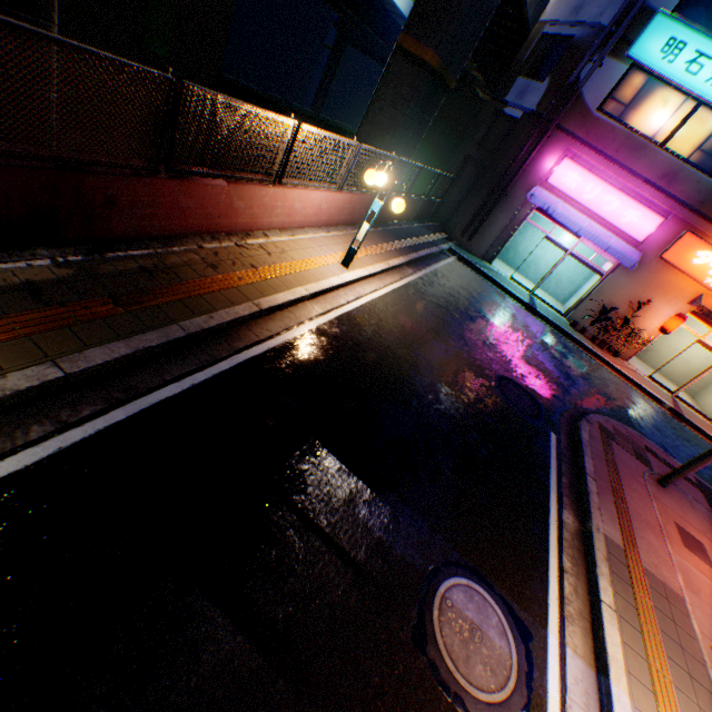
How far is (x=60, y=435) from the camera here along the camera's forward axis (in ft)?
10.5

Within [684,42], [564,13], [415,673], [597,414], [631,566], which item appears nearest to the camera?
[415,673]

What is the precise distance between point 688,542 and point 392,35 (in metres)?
53.2

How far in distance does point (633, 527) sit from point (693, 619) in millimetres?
1345

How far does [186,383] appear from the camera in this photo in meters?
4.26

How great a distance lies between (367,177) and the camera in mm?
7258

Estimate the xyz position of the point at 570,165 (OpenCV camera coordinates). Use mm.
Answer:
(8779, -7821, 14594)

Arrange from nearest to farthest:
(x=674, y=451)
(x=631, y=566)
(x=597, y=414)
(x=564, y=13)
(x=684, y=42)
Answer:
(x=631, y=566) → (x=597, y=414) → (x=674, y=451) → (x=684, y=42) → (x=564, y=13)

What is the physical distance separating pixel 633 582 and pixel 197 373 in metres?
6.86

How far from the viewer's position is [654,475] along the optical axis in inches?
334

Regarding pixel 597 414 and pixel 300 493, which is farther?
pixel 597 414

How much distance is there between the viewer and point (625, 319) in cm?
1492

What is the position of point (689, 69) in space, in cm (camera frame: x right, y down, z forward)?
(1138, -978, 1216)

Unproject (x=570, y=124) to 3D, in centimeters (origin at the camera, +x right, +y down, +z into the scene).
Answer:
(848, -919, 1410)

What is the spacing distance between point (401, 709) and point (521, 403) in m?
6.66

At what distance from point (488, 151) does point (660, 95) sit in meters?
6.18

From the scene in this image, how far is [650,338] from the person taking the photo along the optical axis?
603 inches

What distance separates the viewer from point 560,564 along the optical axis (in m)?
5.08

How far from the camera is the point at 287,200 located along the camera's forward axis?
25.3ft

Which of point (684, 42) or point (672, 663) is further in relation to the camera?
point (684, 42)

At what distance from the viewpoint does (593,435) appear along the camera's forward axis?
845 centimetres

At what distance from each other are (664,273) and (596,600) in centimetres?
1513

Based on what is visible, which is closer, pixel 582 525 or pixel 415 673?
pixel 415 673
